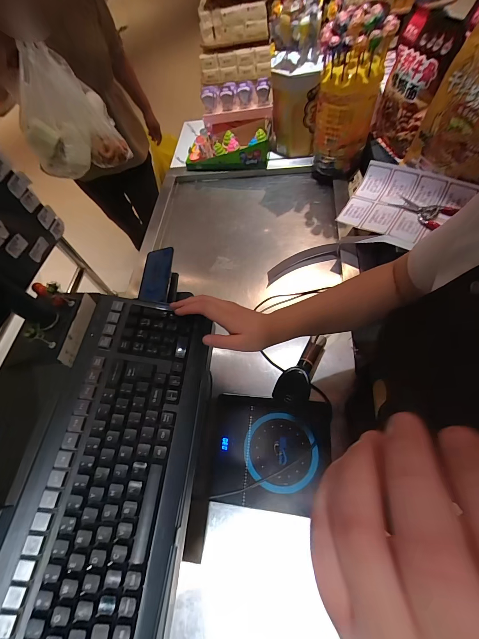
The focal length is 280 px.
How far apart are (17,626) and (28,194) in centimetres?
45.1

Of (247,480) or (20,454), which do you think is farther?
(247,480)

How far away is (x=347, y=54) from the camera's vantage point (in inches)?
25.36

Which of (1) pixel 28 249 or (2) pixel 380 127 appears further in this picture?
(2) pixel 380 127

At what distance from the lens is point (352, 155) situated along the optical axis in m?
0.812

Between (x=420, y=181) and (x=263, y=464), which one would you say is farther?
(x=420, y=181)

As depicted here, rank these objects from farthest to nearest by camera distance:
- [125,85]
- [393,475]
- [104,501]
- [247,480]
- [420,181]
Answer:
[125,85] > [420,181] > [247,480] > [104,501] > [393,475]

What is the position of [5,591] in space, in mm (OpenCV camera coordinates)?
(-214, 248, 244)

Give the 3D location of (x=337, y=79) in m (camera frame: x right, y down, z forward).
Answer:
(0.226, -0.553, 0.661)

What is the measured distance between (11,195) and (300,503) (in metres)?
0.637

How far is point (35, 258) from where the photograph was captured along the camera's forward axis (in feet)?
1.170

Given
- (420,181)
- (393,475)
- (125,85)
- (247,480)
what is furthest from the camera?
(125,85)

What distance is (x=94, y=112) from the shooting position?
2.499ft

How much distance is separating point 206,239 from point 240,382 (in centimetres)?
43.4

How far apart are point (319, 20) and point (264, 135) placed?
28.5 cm

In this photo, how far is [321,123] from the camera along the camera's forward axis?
2.491 ft

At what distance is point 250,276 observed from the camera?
2.486ft

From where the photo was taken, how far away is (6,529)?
268mm

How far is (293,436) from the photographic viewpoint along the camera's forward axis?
1.795 ft

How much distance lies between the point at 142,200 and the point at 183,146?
51.6 centimetres

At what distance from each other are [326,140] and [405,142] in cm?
19.2

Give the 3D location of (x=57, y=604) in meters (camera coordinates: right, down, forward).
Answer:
(-0.167, 0.262, 0.248)
